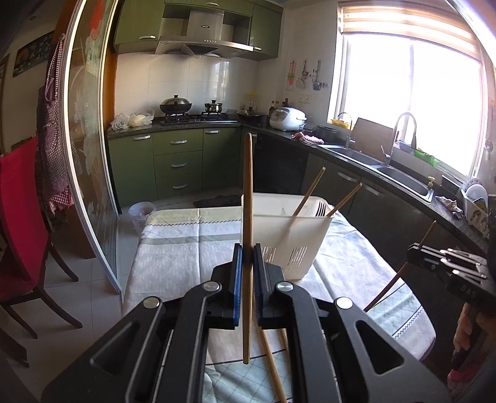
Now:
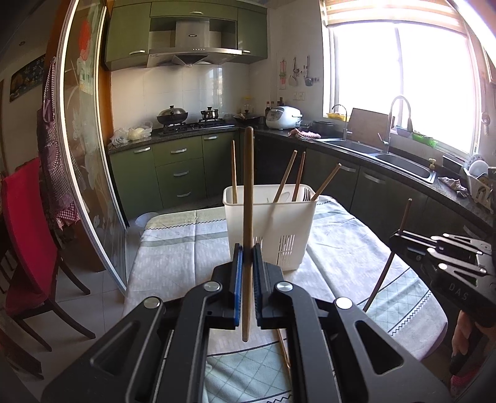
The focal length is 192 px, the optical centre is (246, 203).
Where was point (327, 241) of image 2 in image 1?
[330, 252]
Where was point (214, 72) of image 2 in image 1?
[221, 65]
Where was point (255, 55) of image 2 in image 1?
[265, 53]
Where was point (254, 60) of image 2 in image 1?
[264, 58]
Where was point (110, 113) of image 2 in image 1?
[112, 97]
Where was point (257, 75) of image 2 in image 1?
[264, 73]
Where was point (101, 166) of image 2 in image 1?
[99, 150]
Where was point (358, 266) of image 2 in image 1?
[358, 279]
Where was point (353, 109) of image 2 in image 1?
[359, 119]
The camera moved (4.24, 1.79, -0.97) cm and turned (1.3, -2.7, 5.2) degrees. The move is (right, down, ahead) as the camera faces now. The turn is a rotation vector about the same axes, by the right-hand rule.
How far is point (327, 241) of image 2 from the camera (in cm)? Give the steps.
Same point in image 1: (330, 252)
Lens distortion: too large to triangulate
Estimated depth ≈ 42.6 cm
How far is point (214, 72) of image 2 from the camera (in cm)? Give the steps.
Same point in image 1: (221, 65)
Lens distortion: too large to triangulate
Estimated depth ≈ 190.7 cm
